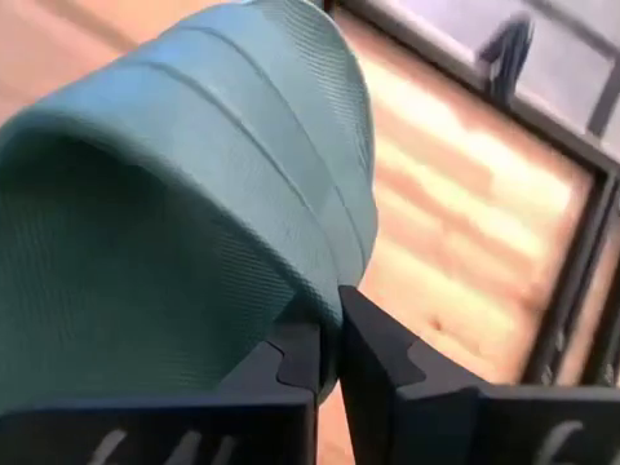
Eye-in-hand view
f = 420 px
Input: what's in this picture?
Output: a close-up of a curved, ribbed blue-green piece of material at a black gripper, with a light wood surface and a dark frame behind it.
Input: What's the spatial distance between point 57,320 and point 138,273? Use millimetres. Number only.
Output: 28
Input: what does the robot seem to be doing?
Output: gripping or handling some bendy ribbed material
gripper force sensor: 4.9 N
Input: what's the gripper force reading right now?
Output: 4.9 N
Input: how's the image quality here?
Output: a bit blurry, with bright light on the wood
